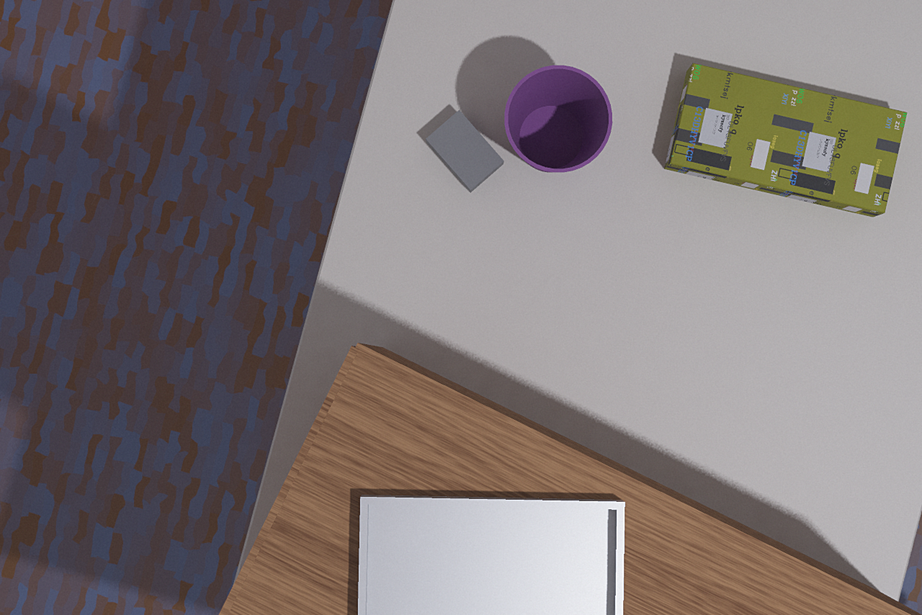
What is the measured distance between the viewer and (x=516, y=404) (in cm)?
128.8

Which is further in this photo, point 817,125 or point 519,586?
point 817,125

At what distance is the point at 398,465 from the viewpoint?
97.9cm

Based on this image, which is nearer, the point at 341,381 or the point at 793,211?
the point at 341,381

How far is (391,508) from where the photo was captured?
0.975 metres

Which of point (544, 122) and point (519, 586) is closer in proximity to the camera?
point (519, 586)

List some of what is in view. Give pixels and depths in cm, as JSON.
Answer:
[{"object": "box", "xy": [785, 140], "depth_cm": 125.8}, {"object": "cup", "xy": [558, 119], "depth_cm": 129.3}]

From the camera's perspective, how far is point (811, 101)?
125.9 centimetres

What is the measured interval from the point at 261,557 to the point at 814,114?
23.79 inches

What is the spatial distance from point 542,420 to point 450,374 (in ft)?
0.290

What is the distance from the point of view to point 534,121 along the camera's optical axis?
4.241 feet

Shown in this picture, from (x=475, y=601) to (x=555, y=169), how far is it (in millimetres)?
378

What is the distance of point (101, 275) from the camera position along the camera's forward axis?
2.116 m

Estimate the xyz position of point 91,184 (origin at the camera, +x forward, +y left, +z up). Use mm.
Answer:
(2121, 521, 173)

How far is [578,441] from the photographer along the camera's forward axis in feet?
4.222

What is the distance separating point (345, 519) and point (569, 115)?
469mm

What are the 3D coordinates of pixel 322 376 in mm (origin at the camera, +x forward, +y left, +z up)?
(1289, 119, -59)

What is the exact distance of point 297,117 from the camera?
2124 mm
